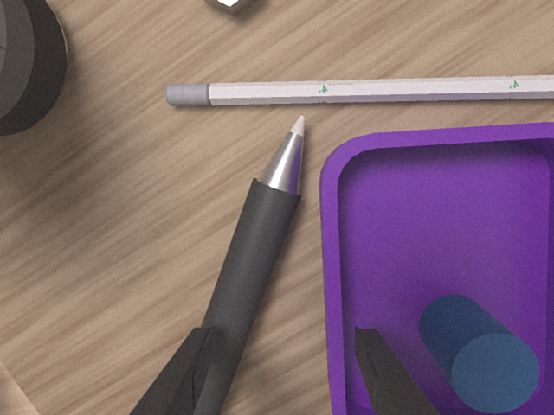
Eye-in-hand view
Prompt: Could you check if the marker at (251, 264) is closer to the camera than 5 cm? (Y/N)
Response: N

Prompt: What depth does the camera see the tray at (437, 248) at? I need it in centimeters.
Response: 13.3 cm

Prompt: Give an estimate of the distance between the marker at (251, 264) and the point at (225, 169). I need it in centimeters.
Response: 3.6 cm

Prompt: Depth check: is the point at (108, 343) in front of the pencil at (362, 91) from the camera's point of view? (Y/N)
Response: N

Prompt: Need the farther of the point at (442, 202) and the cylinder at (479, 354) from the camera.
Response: the point at (442, 202)

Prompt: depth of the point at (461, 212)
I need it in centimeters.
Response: 13.1 cm

